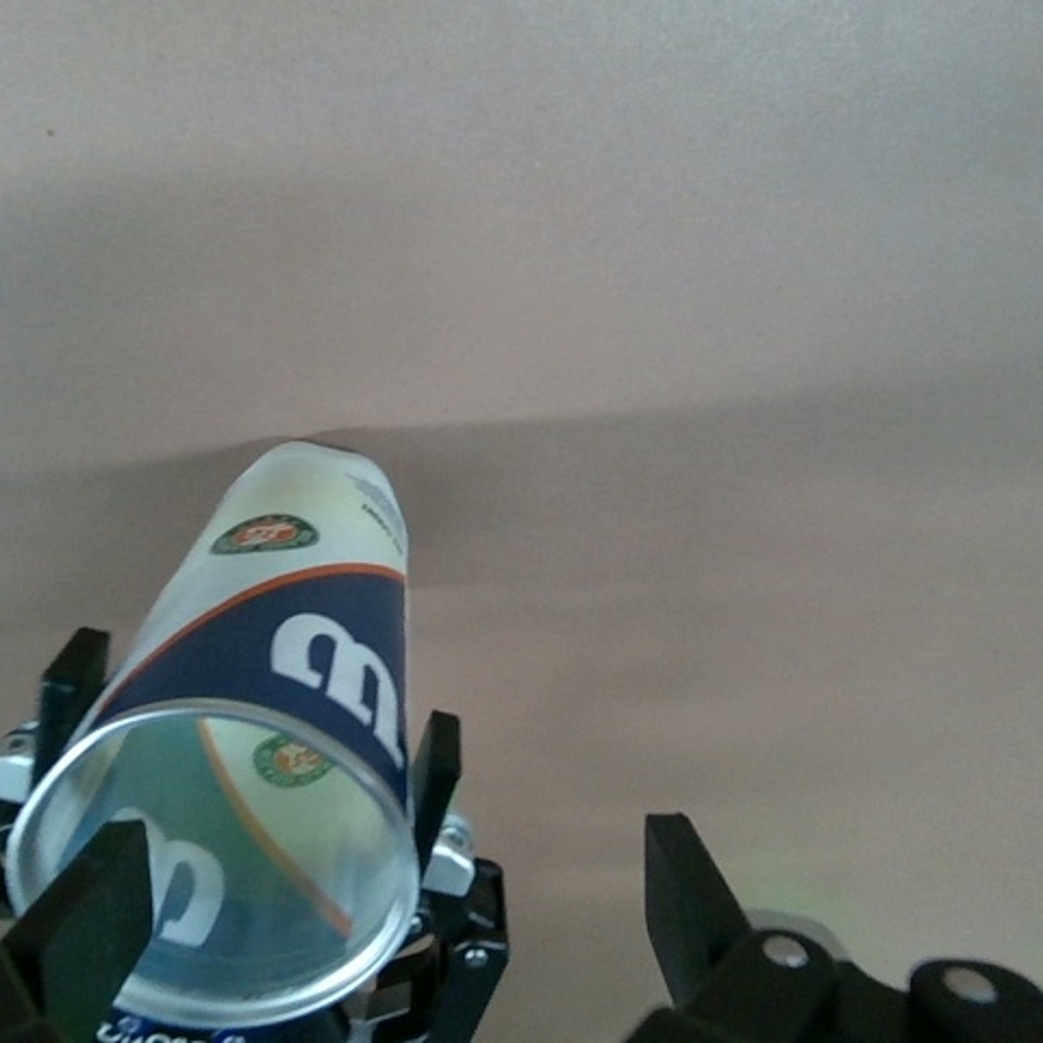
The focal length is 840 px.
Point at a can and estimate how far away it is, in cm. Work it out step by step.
Pixel: (272, 907)
Edge pixels: (126, 658), (414, 845)
Span in the image = √((414 − 126)² + (845 − 658)²) = 343 px
True span ≈ 7.5 cm
Distance = focal length × true span ÷ span in the image = 840 × 7.5 ÷ 343 = 18.4 cm
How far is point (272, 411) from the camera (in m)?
0.335
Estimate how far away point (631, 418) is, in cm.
33.9
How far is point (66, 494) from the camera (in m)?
0.350
